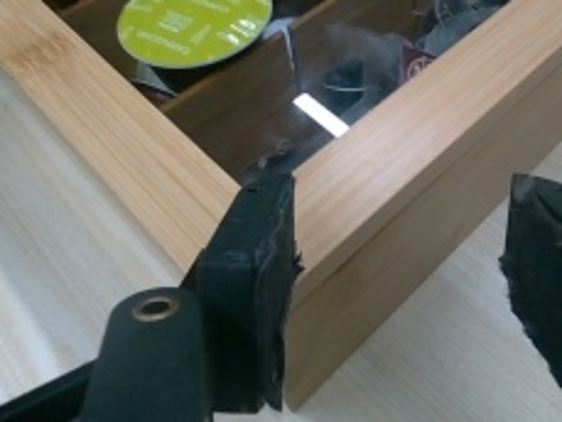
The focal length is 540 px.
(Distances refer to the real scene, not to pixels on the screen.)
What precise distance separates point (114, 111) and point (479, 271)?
14.6 centimetres

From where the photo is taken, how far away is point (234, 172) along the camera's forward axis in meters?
0.21

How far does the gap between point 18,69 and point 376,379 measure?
0.512 feet

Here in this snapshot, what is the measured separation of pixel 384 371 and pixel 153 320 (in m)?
0.14

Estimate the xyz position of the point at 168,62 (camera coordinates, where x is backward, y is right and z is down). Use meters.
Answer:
(-0.176, -0.036, -0.048)

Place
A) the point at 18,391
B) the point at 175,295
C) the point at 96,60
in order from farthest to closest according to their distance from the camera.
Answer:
the point at 18,391 > the point at 96,60 > the point at 175,295

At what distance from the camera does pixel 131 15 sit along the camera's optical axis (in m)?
0.19

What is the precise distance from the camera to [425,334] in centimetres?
19.8

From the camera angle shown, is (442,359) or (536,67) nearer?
(536,67)

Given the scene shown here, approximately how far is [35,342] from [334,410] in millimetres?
118

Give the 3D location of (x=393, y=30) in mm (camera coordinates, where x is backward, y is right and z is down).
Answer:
(-220, 48, -77)

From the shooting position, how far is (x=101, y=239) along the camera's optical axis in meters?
0.24

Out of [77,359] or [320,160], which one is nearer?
[320,160]

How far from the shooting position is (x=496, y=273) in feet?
0.67

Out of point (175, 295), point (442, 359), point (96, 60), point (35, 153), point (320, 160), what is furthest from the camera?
point (35, 153)

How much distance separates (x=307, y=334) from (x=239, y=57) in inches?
3.75

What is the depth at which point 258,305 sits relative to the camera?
73 millimetres

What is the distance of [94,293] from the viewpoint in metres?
0.23

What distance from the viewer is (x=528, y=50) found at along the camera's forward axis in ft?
0.49

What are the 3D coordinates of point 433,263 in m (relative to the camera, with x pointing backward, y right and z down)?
(-0.202, 0.059, 0.020)

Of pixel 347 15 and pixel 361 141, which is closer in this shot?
pixel 361 141

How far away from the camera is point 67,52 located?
0.17m

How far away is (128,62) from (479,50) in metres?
0.14
